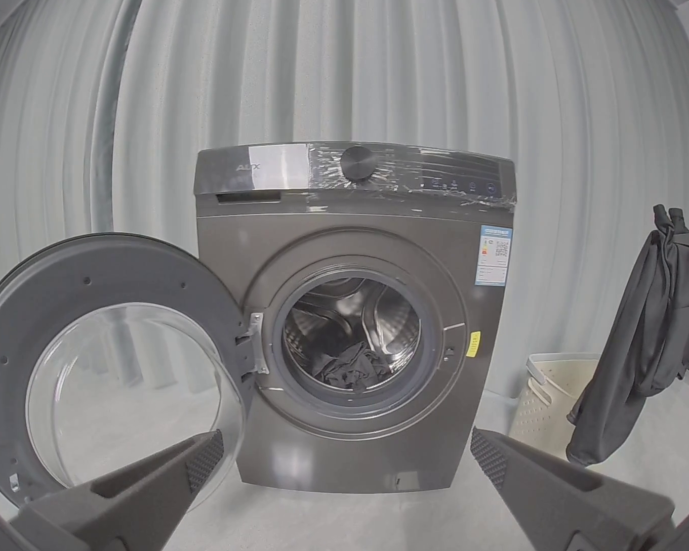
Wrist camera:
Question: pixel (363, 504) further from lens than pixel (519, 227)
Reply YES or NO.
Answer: NO

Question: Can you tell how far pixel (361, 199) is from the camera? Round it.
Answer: 43 centimetres

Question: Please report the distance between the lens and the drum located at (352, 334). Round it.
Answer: 79 centimetres

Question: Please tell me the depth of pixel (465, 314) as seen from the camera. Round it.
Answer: 47 centimetres

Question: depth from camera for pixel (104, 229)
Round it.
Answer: 85 centimetres

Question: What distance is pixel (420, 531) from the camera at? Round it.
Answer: 45 centimetres

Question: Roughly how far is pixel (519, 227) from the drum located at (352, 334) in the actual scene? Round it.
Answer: 76 centimetres

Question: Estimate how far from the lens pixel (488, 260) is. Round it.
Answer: 45 centimetres

